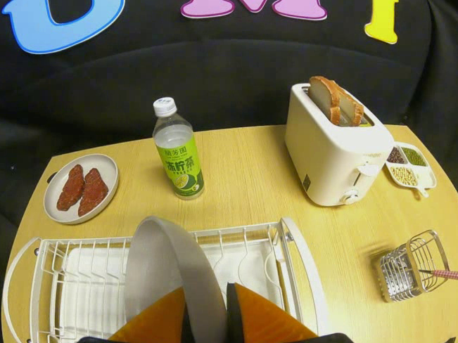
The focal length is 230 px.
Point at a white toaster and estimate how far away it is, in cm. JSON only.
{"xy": [335, 150], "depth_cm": 28.3}
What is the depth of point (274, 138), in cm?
53.2
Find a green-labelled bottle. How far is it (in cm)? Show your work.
Position in the image: (178, 150)
Endpoints: (159, 154), (195, 141)
Size in pixels = √((195 − 159)² + (154 − 141)²) = 38 px
Actual size ≈ 5.7 cm
Depth = focal length × actual size ÷ size in pixels = 230 × 5.7 ÷ 38 = 34.5 cm
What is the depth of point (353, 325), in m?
0.247
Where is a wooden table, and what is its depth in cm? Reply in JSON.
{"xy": [250, 178], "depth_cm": 45.7}
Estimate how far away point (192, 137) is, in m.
0.332
